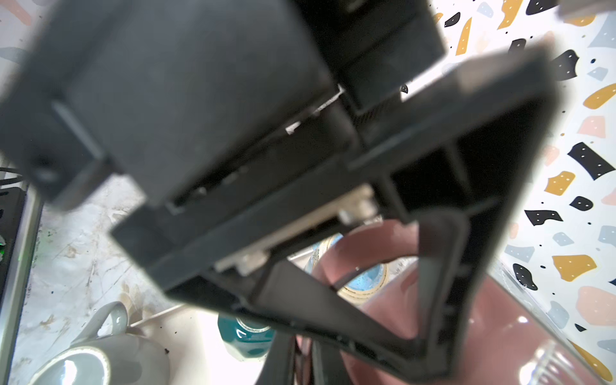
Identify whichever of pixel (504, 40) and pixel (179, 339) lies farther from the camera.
pixel (504, 40)
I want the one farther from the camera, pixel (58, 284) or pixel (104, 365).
pixel (58, 284)
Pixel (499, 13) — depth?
about 38.0 cm
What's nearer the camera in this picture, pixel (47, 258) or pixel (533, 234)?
pixel (47, 258)
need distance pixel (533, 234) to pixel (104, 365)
about 63.0 cm
